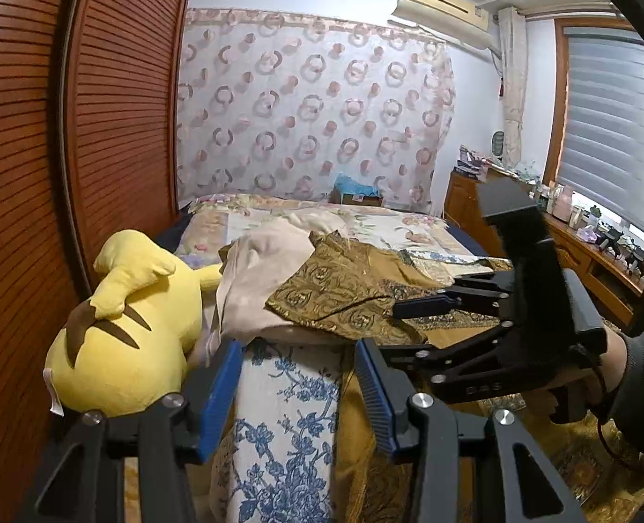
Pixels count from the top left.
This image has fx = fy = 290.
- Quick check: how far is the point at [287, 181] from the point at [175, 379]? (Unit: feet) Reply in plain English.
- The distance separating the point at [287, 181] and the point at [175, 379] is roughly 6.3 feet.
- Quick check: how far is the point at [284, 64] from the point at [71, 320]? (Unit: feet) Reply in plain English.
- The distance separating the point at [284, 64] and the point at [71, 320] is roughly 6.8 feet.
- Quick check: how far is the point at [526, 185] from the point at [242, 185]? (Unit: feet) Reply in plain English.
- The distance separating the point at [526, 185] and the point at [242, 185] is roughly 7.0 feet.
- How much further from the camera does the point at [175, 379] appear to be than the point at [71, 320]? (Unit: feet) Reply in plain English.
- Taking the point at [71, 320] as the reference, the point at [175, 379] is farther away by 0.3 feet.
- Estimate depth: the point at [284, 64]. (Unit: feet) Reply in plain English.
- From the lens, the point at [284, 64] is about 5.6 feet away.
